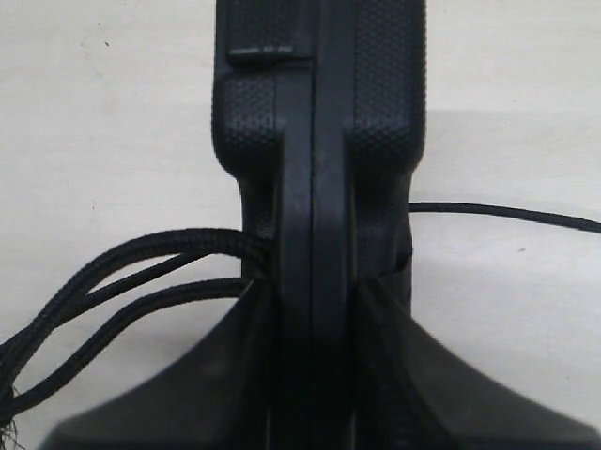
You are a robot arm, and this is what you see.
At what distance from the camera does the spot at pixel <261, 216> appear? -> The spot at pixel <261, 216> sits about 13.4 centimetres away.
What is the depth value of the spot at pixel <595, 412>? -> That's 28.8 centimetres.
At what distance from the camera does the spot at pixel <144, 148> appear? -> It's roughly 37.0 centimetres from the lens.
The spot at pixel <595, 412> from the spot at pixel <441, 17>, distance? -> It comes to 28.1 centimetres.
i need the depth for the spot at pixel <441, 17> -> The depth is 33.8 centimetres.
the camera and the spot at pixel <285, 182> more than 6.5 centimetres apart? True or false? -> true
